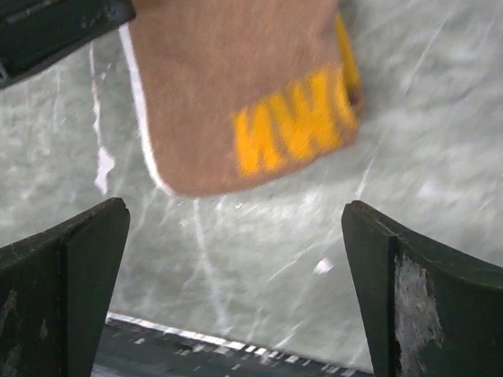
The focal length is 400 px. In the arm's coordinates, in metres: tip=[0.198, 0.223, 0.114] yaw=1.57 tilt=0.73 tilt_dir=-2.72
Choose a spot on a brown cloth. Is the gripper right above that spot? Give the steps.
Brown cloth: at (249, 95)
Going straight down, the gripper lands at: (279, 174)
Error right in the image ≈ -0.022 m
Error up in the image ≈ 0.039 m
Image right, in the arm's axes = (cos(yaw), sin(yaw)) = (cos(1.57), sin(1.57)) = (0.001, 1.000)
Image up, in the arm's axes = (-sin(yaw), cos(yaw)) = (-1.000, 0.001)
Move = error right × image right + error up × image up = -0.022 × (0.001, 1.000) + 0.039 × (-1.000, 0.001) = (-0.039, -0.022) m
Target = tip + move = (0.198, 0.223) + (-0.039, -0.022) = (0.159, 0.201) m
Distance to move = √((-0.039)² + (-0.022)²) = 0.045 m
Lined up (within 0.02 m)? 0.045 ≥ 0.02, so no
